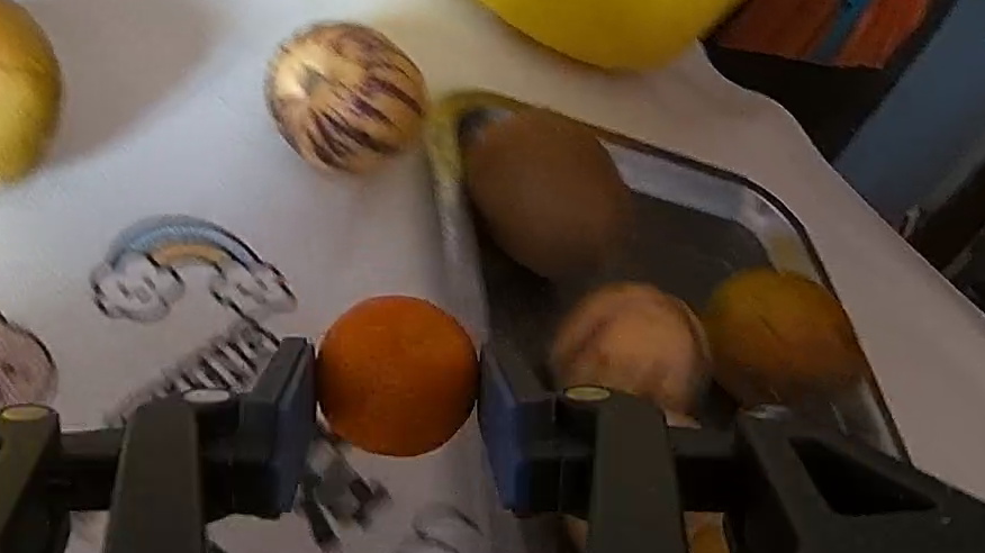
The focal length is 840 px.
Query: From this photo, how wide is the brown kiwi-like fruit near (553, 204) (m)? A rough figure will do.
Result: About 0.05m.
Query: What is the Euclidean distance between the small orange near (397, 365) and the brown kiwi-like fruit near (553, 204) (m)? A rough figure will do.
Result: About 0.15m.
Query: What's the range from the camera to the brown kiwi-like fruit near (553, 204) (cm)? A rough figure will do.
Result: About 27cm.
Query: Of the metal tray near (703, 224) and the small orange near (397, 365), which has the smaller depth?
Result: The small orange.
